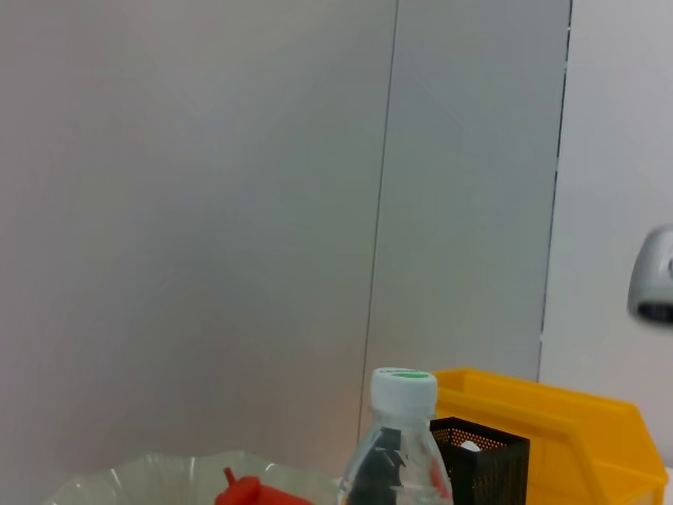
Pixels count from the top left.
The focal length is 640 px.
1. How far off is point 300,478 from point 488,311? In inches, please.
Somewhere around 17.2 in.
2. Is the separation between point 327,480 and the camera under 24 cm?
No.
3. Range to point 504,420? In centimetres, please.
54.7 cm from the camera.
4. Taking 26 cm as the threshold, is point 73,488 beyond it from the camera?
Yes.
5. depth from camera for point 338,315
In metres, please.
Estimated at 0.664 m.
